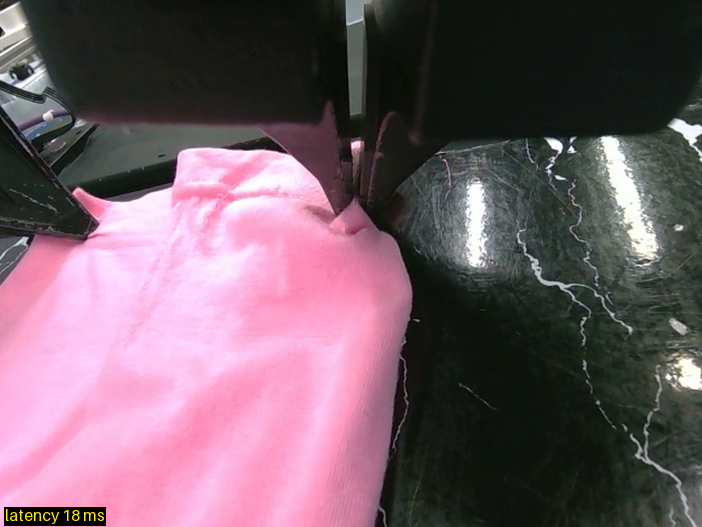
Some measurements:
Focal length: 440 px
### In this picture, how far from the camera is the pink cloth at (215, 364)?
About 13cm

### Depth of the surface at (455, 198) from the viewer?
About 15cm

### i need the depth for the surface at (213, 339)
About 14cm

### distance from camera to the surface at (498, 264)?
About 12cm

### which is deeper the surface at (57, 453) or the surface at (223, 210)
The surface at (223, 210)

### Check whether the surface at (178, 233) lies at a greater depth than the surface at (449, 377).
Yes

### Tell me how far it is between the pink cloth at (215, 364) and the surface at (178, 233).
About 7cm

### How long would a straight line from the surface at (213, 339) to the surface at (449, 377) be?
About 7cm

